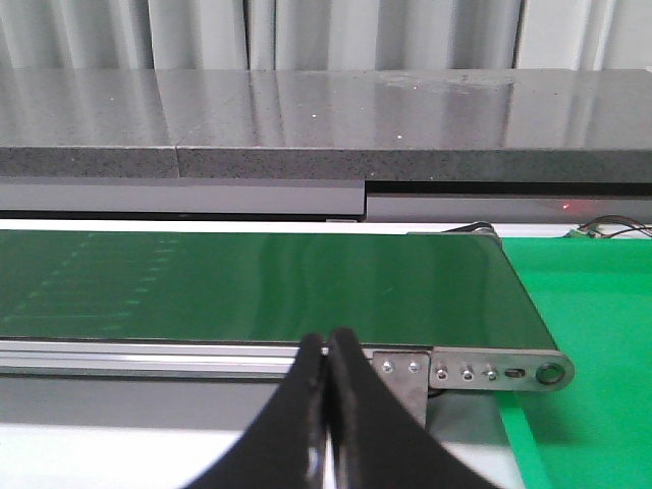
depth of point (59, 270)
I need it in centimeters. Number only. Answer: 38.2
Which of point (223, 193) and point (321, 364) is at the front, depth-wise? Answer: point (321, 364)
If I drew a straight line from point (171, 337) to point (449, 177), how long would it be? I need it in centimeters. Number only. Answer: 37.9
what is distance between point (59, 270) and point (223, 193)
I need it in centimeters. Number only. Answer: 25.7
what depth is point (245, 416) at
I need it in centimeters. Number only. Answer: 34.5
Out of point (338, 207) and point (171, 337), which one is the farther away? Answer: point (338, 207)
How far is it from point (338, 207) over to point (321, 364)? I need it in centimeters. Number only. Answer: 52.4
